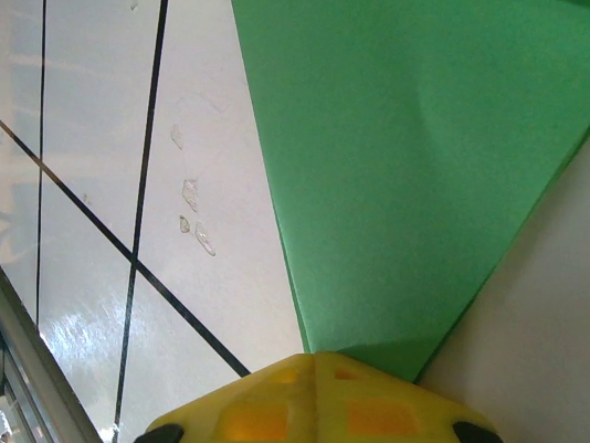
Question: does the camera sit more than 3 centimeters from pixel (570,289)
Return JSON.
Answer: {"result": true}

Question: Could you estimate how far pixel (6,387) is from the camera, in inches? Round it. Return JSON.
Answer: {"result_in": 13}

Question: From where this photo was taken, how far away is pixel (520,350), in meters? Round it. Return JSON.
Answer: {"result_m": 0.07}

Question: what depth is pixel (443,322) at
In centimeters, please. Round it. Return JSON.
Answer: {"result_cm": 7}

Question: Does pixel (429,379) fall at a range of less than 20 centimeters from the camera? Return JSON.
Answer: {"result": true}

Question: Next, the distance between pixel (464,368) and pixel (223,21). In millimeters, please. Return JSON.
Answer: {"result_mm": 93}

